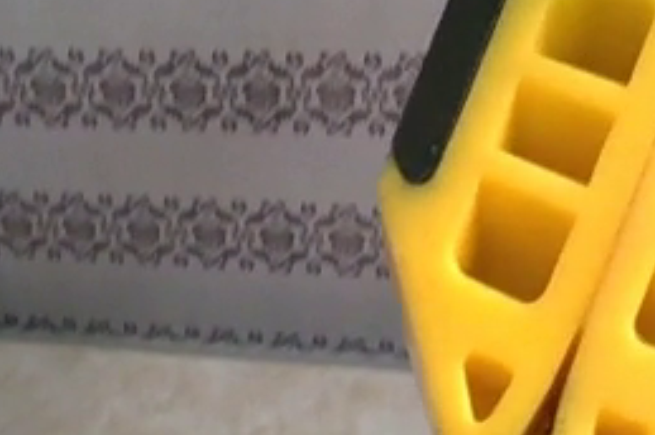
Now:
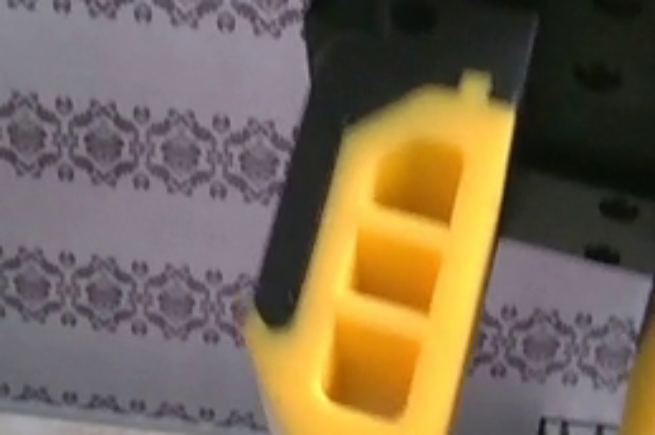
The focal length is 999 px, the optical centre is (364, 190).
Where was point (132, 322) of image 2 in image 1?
[307, 262]
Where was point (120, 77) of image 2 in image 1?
[270, 26]
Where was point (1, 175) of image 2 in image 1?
[168, 132]
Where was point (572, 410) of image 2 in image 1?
out of view
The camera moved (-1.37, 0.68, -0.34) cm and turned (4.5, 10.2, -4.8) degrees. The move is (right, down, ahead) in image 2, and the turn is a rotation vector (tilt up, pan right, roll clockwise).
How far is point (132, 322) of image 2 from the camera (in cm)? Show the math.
In image 1: (307, 262)
Lens distortion: small
Corrected for the turn = (307, 262) rotated by (-4.5, -10.2, 4.8) degrees = (114, 332)
Disparity in x = 114 - 132 = -18 px
Pixels from centre = 114 - 364 = -250 px
Depth = (focal length * move right - pixels from centre * move ahead) / disparity = (999 * (-1.37) - (-250) * (-0.34)) / (-18) = (-1368.63 - 85) / (-18) = -1453.63 / (-18) = 80.8 cm
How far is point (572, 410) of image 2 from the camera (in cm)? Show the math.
In image 1: out of view, so can't triangulate
Estimated depth ≈ 82.9 cm
